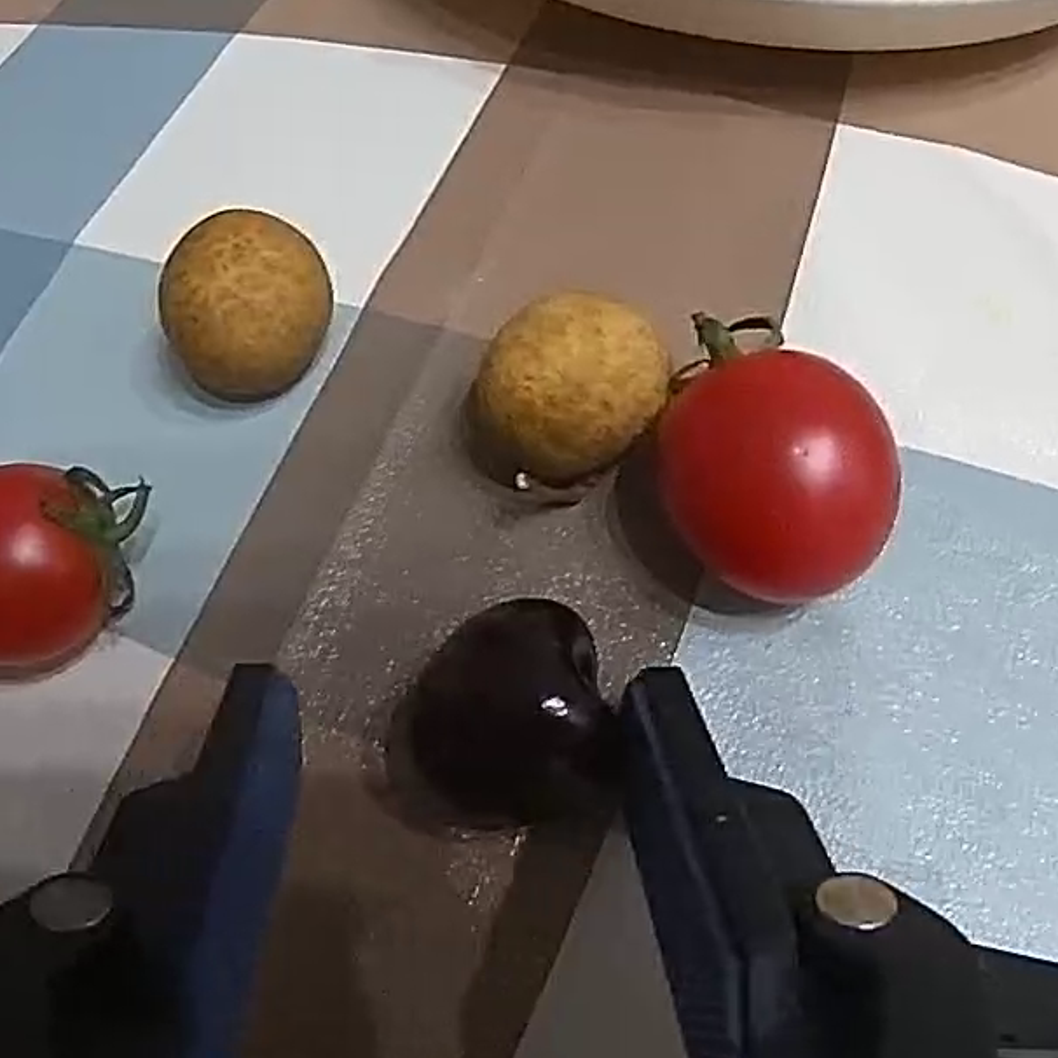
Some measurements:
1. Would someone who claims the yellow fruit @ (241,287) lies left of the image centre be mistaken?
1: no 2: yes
1
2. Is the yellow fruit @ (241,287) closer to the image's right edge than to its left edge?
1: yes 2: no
2
